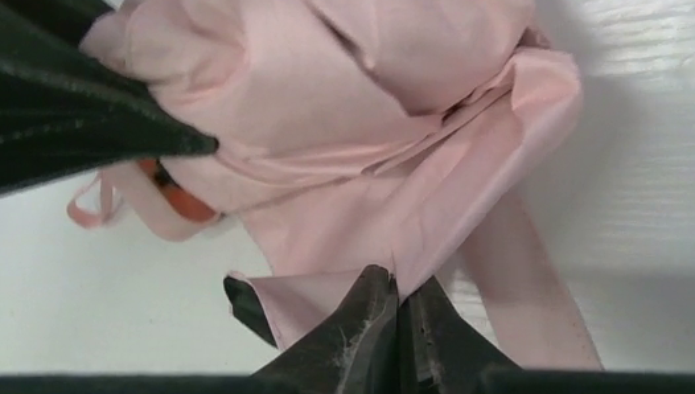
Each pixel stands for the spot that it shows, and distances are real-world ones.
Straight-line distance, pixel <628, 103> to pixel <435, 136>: 6 cm.
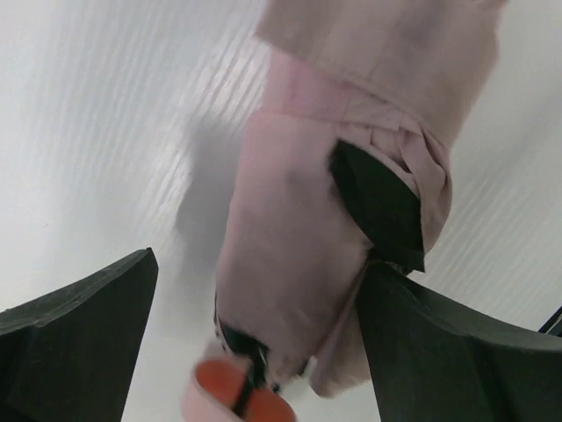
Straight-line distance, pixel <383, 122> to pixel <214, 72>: 7 cm.
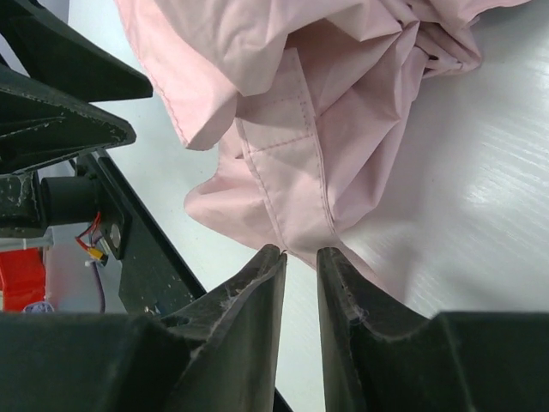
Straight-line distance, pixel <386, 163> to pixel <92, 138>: 18 cm.
